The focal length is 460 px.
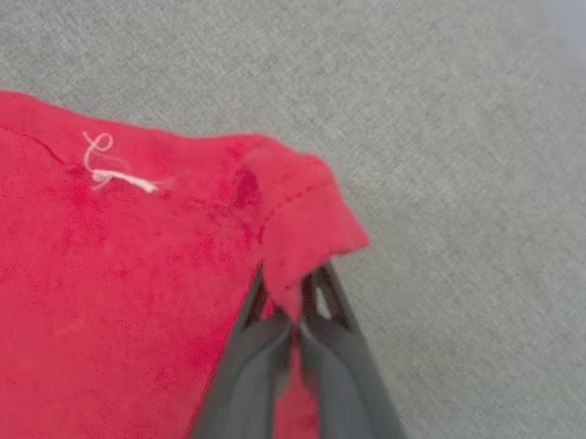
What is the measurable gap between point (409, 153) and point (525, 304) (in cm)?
9.4

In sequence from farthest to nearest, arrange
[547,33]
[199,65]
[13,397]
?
[547,33] → [199,65] → [13,397]

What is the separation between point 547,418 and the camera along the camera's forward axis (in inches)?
8.67

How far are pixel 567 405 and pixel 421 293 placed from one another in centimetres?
9.7

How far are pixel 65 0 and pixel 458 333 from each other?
22.8cm

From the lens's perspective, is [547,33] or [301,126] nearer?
[301,126]

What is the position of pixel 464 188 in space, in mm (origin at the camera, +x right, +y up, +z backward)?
(83, 15, -226)

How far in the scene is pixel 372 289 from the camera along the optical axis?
0.206 m

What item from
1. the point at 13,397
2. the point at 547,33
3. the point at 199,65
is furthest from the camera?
the point at 547,33

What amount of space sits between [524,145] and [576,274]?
7.1cm

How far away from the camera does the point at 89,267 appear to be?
176 millimetres

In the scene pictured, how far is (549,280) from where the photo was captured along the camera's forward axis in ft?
0.759

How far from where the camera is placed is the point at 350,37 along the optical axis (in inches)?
8.81

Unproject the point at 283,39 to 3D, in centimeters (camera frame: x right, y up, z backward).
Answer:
(-0.5, 8.3, -21.5)

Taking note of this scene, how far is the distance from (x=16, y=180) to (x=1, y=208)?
12 mm

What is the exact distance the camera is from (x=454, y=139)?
229mm

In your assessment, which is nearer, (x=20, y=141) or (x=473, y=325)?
(x=20, y=141)

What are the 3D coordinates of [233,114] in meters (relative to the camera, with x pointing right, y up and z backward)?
(-0.026, 0.046, -0.204)

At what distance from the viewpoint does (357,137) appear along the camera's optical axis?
0.708ft

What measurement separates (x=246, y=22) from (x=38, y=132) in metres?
0.102

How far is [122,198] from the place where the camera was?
177mm

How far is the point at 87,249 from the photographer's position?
176 mm
